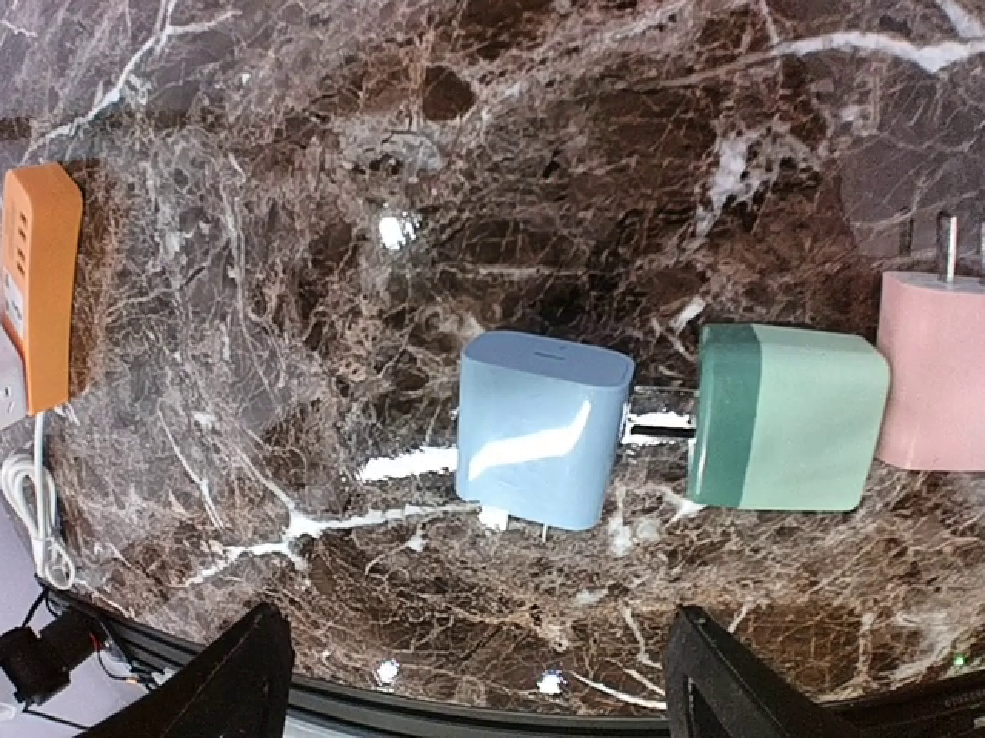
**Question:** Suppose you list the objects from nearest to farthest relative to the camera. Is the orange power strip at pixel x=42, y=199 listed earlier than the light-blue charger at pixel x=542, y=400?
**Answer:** No.

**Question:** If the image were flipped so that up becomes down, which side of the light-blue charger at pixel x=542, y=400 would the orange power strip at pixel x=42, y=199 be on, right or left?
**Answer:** Left.

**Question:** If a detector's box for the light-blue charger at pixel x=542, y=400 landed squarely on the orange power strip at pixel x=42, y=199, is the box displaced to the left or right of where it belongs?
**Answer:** Left.

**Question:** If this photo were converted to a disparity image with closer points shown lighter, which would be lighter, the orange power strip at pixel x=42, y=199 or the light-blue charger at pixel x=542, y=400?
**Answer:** The light-blue charger.

